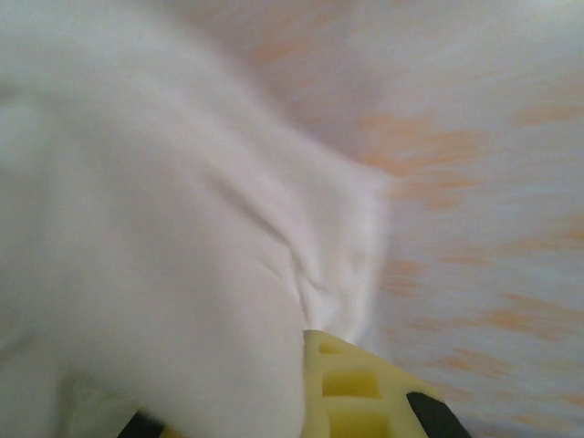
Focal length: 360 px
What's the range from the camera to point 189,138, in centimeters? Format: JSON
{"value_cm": 14.4}
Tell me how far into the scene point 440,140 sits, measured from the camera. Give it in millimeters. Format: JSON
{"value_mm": 136}
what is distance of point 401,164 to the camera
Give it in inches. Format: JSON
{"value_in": 6.0}
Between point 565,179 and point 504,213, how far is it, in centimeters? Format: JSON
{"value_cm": 2.7}
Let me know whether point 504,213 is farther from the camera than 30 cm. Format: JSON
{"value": false}
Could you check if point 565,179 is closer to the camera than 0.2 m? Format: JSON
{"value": true}
